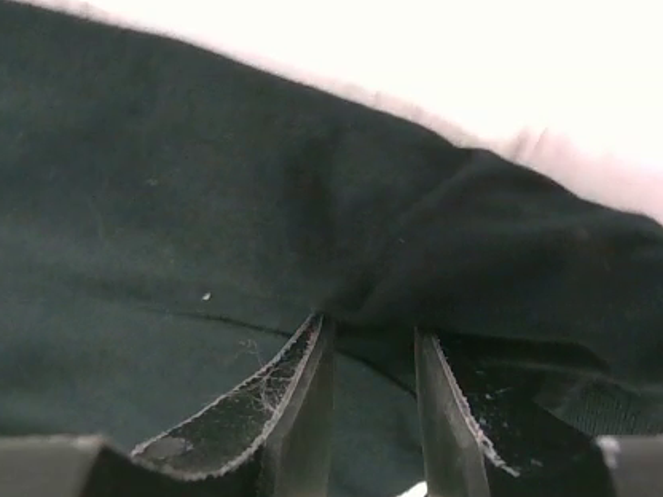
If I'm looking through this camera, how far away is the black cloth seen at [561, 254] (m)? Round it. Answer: It's 0.12 m away.
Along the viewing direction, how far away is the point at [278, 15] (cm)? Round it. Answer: 12 cm, roughly.
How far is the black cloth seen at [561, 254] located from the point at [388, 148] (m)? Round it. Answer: The distance is about 0.04 m.
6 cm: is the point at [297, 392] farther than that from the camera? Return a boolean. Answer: true
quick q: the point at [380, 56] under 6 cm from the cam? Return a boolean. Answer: false
